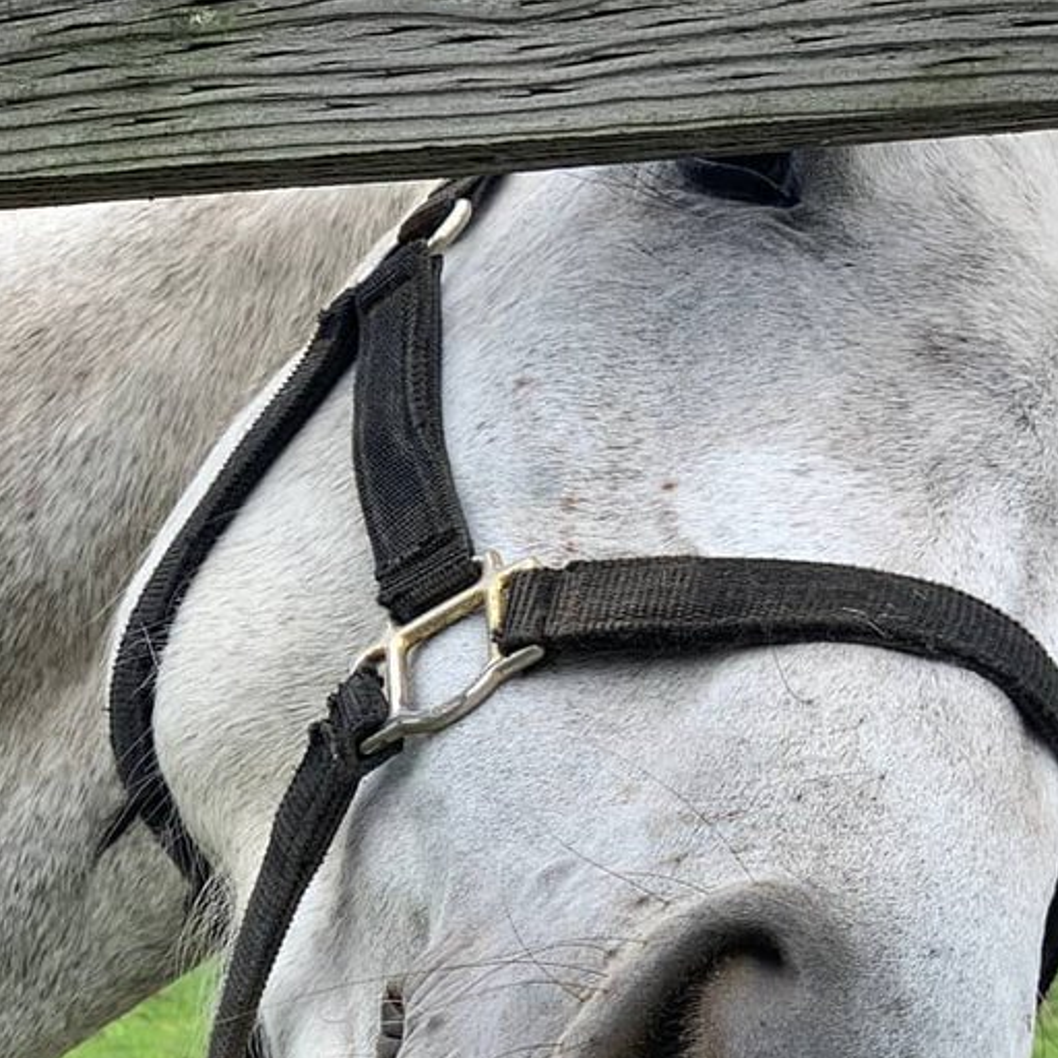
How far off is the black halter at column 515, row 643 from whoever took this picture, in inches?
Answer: Around 28.6 in
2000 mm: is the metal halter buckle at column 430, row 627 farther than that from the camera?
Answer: No
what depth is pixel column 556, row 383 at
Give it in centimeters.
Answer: Around 77.9 cm
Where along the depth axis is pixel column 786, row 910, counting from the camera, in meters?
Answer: Around 0.660 m
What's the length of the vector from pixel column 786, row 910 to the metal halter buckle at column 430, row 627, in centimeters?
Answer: Around 14.3 cm
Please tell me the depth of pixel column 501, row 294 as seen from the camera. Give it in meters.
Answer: Around 0.812 m
